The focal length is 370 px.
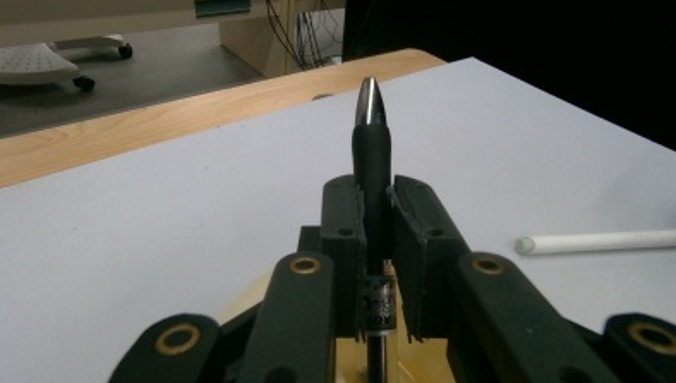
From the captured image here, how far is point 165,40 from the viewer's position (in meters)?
1.950

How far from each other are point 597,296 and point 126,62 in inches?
78.29

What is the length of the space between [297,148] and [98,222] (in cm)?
15.4

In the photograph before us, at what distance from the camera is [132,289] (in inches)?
7.96

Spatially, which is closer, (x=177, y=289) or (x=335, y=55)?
(x=177, y=289)

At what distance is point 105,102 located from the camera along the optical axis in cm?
144.7

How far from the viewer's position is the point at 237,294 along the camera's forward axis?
0.208 metres

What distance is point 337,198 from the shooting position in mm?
93

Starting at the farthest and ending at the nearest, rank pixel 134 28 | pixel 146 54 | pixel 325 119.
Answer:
1. pixel 146 54
2. pixel 134 28
3. pixel 325 119

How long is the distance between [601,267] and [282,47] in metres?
1.566

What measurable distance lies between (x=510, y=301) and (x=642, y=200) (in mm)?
361

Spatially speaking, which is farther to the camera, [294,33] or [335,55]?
[335,55]

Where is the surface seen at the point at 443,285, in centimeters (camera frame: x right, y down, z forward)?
(2.2, 2.0, 7.8)

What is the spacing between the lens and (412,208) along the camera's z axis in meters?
0.090

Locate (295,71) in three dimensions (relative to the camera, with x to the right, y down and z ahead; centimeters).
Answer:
(-19.5, -55.6, 171.3)

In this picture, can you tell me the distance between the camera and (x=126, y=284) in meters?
0.204

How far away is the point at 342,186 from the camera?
0.099 m

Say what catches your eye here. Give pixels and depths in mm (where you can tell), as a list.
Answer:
- pen (371, 143): 97 mm
- cup (426, 366)
